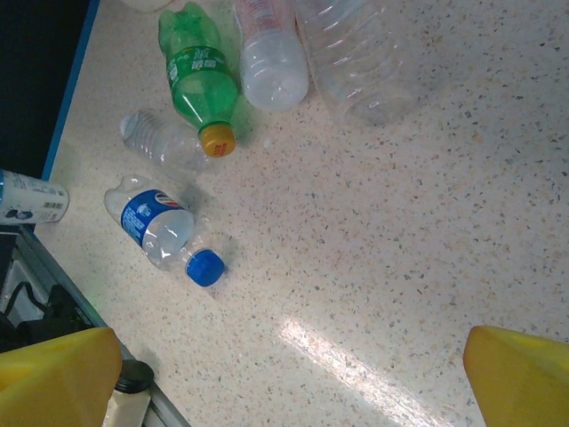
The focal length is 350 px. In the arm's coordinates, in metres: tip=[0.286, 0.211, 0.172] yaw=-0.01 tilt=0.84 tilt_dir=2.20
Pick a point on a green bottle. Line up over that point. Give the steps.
Green bottle: at (204, 91)
Going straight down, the gripper lands at: (430, 306)
Gap right in the picture ~ -0.163 m
Gap up in the picture ~ 0.183 m
Picture right, in the arm's axes = (cos(yaw), sin(yaw)) = (cos(-0.01), sin(-0.01)) = (1.000, -0.010)
Picture up, in the arm's axes = (-sin(yaw), cos(yaw)) = (0.010, 1.000)
Move = gap right * picture right + gap up * picture up = -0.163 * (1.000, -0.010) + 0.183 * (0.010, 1.000) = (-0.161, 0.185) m
Target = tip + move = (0.286, 0.211) + (-0.161, 0.185) = (0.125, 0.396) m
Length of the move = sqrt((-0.161)**2 + 0.185**2) = 0.245 m
Lined up before the move (within 0.02 m)? 0.245 >= 0.02, so no
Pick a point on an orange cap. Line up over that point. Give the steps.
Orange cap: at (216, 137)
Going straight down, the gripper lands at: (430, 306)
Gap right in the picture ~ -0.153 m
Gap up in the picture ~ 0.140 m
Picture right, in the arm's axes = (cos(yaw), sin(yaw)) = (cos(-0.01), sin(-0.01)) = (1.000, -0.010)
Picture up, in the arm's axes = (-sin(yaw), cos(yaw)) = (0.010, 1.000)
Move = gap right * picture right + gap up * picture up = -0.153 * (1.000, -0.010) + 0.140 * (0.010, 1.000) = (-0.152, 0.142) m
Target = tip + move = (0.286, 0.211) + (-0.152, 0.142) = (0.134, 0.353) m
Length of the move = sqrt((-0.152)**2 + 0.142**2) = 0.208 m
Lined up before the move (within 0.02 m)? 0.208 >= 0.02, so no
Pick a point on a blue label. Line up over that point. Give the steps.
Blue label: at (151, 204)
Going straight down, the gripper lands at: (430, 306)
Gap right in the picture ~ -0.236 m
Gap up in the picture ~ 0.092 m
Picture right, in the arm's axes = (cos(yaw), sin(yaw)) = (cos(-0.01), sin(-0.01)) = (1.000, -0.010)
Picture up, in the arm's axes = (-sin(yaw), cos(yaw)) = (0.010, 1.000)
Move = gap right * picture right + gap up * picture up = -0.236 * (1.000, -0.010) + 0.092 * (0.010, 1.000) = (-0.235, 0.094) m
Target = tip + move = (0.286, 0.211) + (-0.235, 0.094) = (0.051, 0.305) m
Length of the move = sqrt((-0.235)**2 + 0.094**2) = 0.253 m
Lined up before the move (within 0.02 m)? 0.253 >= 0.02, so no
